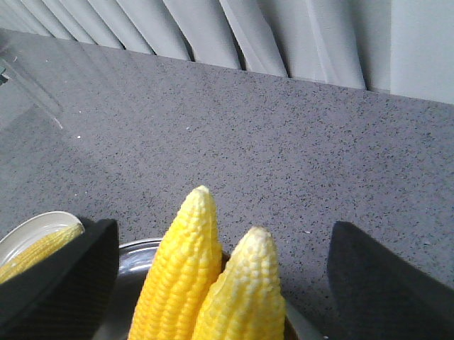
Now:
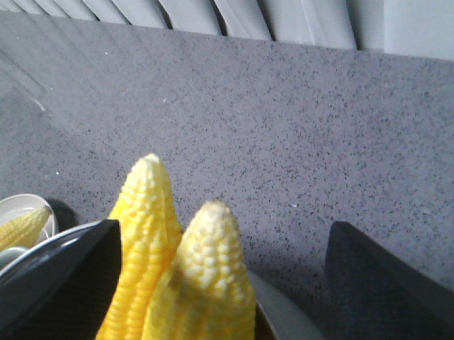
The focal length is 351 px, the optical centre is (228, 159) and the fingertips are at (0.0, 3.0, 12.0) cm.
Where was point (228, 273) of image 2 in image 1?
[268, 284]
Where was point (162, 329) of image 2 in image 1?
[215, 326]
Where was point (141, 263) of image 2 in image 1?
[192, 275]
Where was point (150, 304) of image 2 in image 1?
[203, 308]
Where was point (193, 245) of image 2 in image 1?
[242, 260]
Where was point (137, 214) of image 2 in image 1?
[190, 234]
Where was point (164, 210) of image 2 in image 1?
[210, 232]
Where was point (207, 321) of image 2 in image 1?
[251, 321]
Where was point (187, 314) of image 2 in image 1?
[236, 314]
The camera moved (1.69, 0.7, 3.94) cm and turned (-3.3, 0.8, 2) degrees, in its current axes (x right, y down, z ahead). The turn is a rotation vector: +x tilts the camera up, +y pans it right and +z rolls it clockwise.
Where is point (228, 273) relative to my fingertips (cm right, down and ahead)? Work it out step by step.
In image 1: (268, 284)
Lens distortion: small
Without the rotation = (268, 284) rotated by (3.3, -0.8, -2) degrees = (266, 260)
Parallax in x = 266 - 228 = 38 px
Pixels from centre = 266 - 228 = 38 px
Depth = (focal length * move right - pixels from centre * move ahead) / parallax = (351 * 1.69 - 38 * 3.94) / 38 = (593.19 - 149.72) / 38 = 443.47 / 38 = 11.7 cm
Right of the camera = (x - centre x) * depth / focal length = (228 - 228) * 11.7 / 351 = 0.0 cm
Down from the camera = (y - centre y) * depth / focal length = (273 - 159) * 11.7 / 351 = 3.8 cm
Offset = (right, down, depth) - fingertips = (0.0, 3.8, 11.7) - (0.0, 3.0, 12.0) = (0.0, 0.8, -0.3) cm
Between the fingers? yes
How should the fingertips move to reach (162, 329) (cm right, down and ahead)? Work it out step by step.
In image 1: (215, 326)
Lens distortion: small
Without the rotation = (215, 326) rotated by (3.3, -0.8, -2) degrees = (216, 302)
Parallax in x = 216 - 162 = 54 px
Pixels from centre = 216 - 228 = -12 px
Depth = (focal length * move right - pixels from centre * move ahead) / parallax = (351 * 1.69 - (-12) * 3.94) / 54 = (593.19 - (-47.28)) / 54 = 640.47 / 54 = 11.9 cm
Right of the camera = (x - centre x) * depth / focal length = (162 - 228) * 11.9 / 351 = -2.2 cm
Down from the camera = (y - centre y) * depth / focal length = (329 - 159) * 11.9 / 351 = 5.8 cm
Offset = (right, down, depth) - fingertips = (-2.2, 5.8, 11.9) - (0.0, 3.0, 12.0) = (-2.2, 2.8, -0.1) cm
Between the fingers? no
